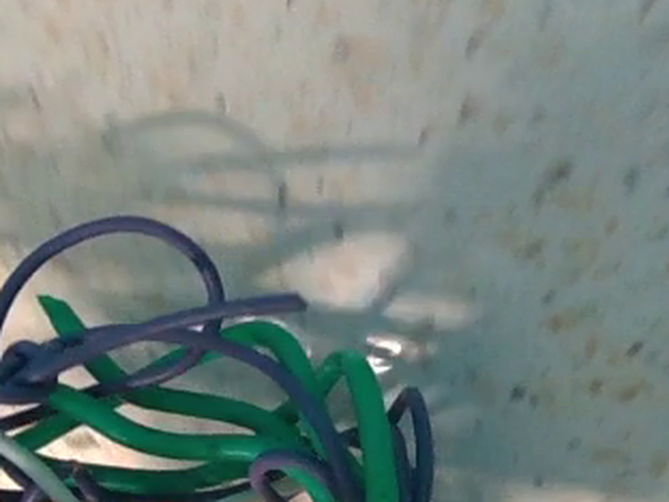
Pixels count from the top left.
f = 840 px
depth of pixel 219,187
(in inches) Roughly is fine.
4 in from the camera.
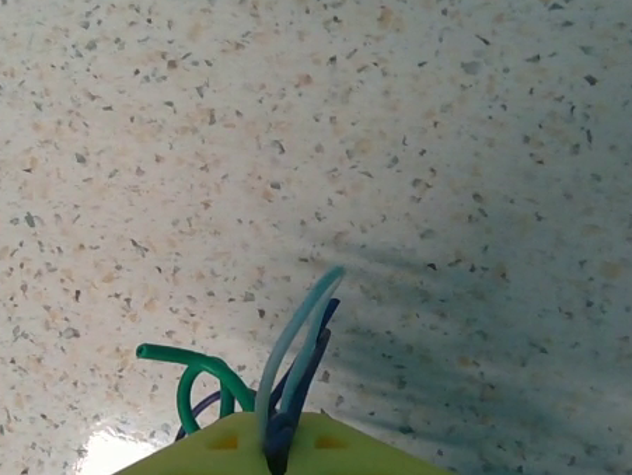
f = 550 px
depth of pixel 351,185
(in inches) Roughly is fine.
6 in from the camera.
